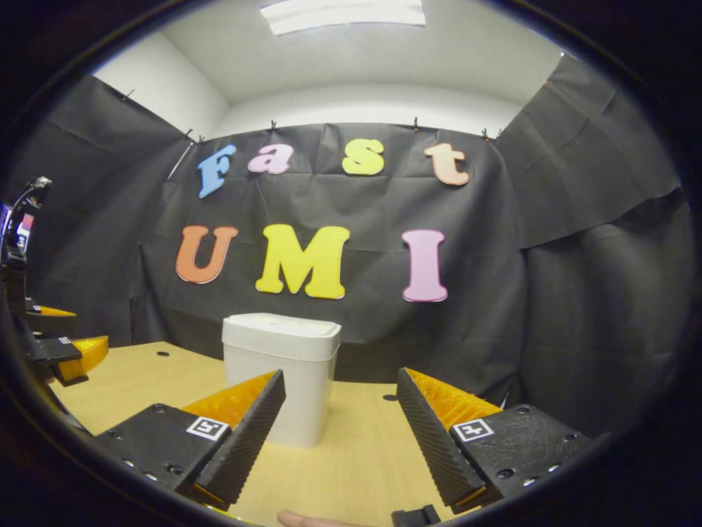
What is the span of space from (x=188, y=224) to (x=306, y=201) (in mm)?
618

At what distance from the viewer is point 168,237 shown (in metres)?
0.903

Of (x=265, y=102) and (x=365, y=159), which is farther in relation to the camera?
(x=265, y=102)

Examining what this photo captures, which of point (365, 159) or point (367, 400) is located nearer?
point (367, 400)

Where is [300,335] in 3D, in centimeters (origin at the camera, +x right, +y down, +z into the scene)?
(-7.8, 12.5, 33.5)

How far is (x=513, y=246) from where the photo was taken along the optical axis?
0.775 metres

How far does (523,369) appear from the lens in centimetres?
62.5

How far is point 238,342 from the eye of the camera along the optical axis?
0.335 m

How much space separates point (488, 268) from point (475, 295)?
5.17 inches

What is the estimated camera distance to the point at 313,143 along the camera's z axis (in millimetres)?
1042

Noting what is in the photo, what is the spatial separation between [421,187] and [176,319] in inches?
50.23

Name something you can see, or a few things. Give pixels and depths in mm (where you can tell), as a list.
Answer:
- desk [357,454]
- garbage bin [306,389]: 323 mm

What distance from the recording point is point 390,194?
3.059 ft

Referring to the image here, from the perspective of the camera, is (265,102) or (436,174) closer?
(436,174)

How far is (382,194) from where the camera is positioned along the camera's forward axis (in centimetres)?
93.8

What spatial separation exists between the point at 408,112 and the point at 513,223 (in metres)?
1.150

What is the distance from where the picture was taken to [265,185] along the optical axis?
0.984m

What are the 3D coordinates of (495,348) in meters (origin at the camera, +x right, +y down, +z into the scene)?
(0.560, 0.365, 0.712)
